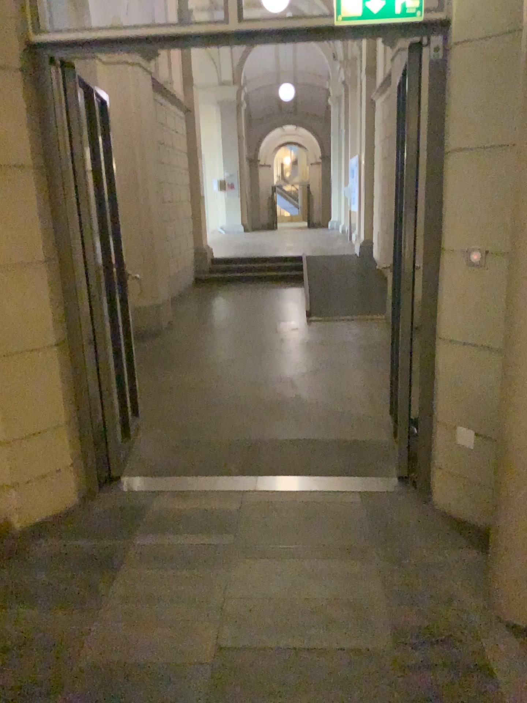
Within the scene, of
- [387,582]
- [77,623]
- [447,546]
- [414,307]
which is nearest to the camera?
[77,623]

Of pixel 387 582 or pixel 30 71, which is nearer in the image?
pixel 387 582

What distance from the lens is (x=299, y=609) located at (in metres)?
2.13

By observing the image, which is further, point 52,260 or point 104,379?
point 104,379

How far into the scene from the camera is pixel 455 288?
8.45ft

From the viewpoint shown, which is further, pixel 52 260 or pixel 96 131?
pixel 96 131

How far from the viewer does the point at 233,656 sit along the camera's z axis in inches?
75.4

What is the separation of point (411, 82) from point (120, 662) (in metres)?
2.60

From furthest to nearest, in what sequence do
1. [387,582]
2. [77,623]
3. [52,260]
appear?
[52,260]
[387,582]
[77,623]

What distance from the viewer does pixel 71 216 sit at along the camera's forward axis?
2.78m

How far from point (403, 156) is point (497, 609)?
2009 mm

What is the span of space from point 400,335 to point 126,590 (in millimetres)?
1939

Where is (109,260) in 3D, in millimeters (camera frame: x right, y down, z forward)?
(-865, -470, 3297)

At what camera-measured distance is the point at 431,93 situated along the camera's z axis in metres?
2.48

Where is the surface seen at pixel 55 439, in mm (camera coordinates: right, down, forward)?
(-1009, 465, 2826)

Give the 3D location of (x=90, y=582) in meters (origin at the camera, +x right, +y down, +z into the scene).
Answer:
(-0.69, 0.95, 2.32)

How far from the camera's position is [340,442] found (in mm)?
3561

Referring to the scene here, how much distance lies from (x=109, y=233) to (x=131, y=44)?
41.2 inches

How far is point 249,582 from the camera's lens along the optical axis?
2285 mm

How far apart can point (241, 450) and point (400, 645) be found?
168 centimetres

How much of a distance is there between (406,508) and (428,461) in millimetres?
256

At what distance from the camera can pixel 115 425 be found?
3.21 m

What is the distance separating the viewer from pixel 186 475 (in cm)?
320
